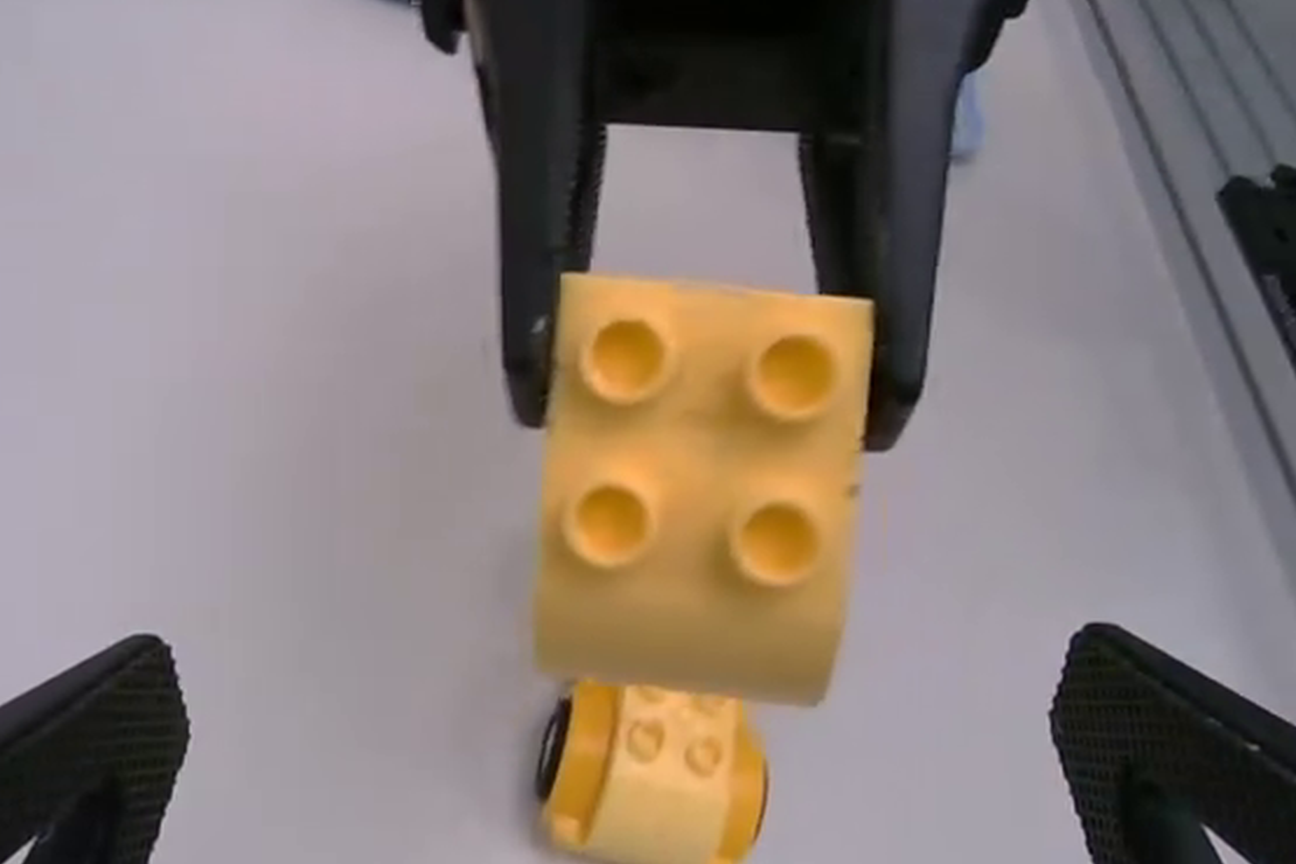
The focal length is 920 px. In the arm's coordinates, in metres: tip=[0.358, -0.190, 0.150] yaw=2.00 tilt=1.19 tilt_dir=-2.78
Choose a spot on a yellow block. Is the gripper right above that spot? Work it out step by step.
Yellow block: at (706, 482)
Spot straight below the gripper: (622, 680)
Offset right in the image ≈ 0.005 m
Offset up in the image ≈ 0.012 m
Image right, in the arm's axes = (cos(yaw), sin(yaw)) = (cos(2.00), sin(2.00)) = (-0.416, 0.909)
Image up, in the arm's axes = (-sin(yaw), cos(yaw)) = (-0.909, -0.416)
Move = offset right × image right + offset up × image up = 0.005 × (-0.416, 0.909) + 0.012 × (-0.909, -0.416) = (-0.013, 0.000) m
Goal = tip + move = (0.358, -0.190) + (-0.013, 0.000) = (0.345, -0.190) m
Distance to move = √((-0.013)² + 0.000²) = 0.013 m
Lined up (within 0.02 m)? 0.013 < 0.02, so yes
